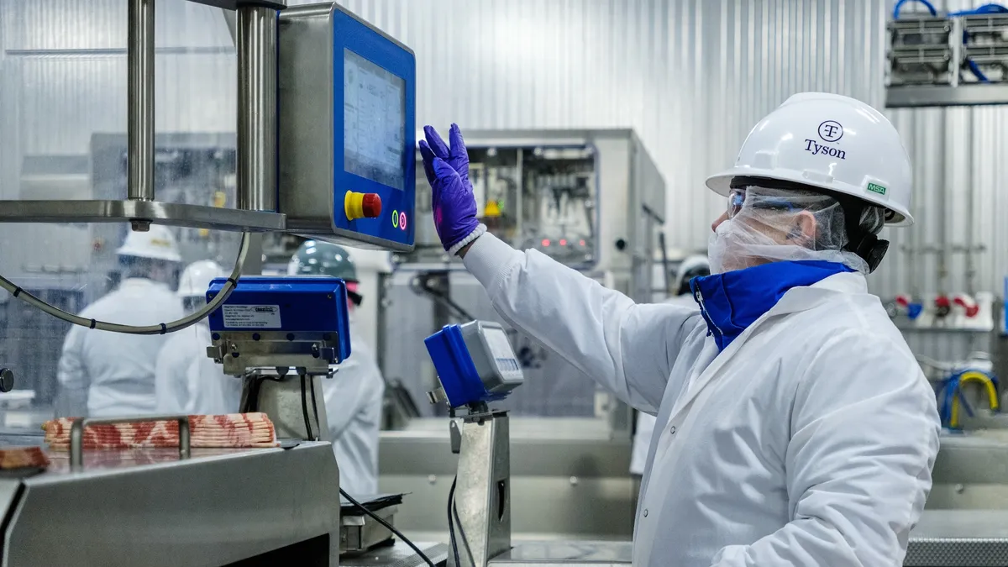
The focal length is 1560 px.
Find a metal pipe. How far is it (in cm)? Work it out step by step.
Position in the image: (257, 109)
Edge pixels: (257, 6), (257, 210)
Span in the image = 210 - 6 = 204 px
Actual span ≈ 29.0 cm
Distance from the camera = focal length · actual span / span in the image = 1560 · 29.0 / 204 = 221.8 cm
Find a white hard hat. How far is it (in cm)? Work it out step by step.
Position in the image: (827, 151)
Edge pixels: (747, 137), (908, 167)
Span in the image = √((908 - 747)² + (167 - 137)²) = 164 px
Actual span ≈ 26.2 cm
Distance from the camera = focal length · actual span / span in the image = 1560 · 26.2 / 164 = 249.2 cm
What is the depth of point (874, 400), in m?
2.224
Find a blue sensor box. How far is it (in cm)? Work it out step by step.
Position in the image: (284, 307)
Edge pixels: (207, 300), (347, 311)
Span in the image = √((347 - 207)² + (311 - 300)²) = 140 px
Actual span ≈ 22.8 cm
Distance from the camera = focal length · actual span / span in the image = 1560 · 22.8 / 140 = 254.1 cm
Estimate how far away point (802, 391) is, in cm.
230.3
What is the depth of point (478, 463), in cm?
281.3
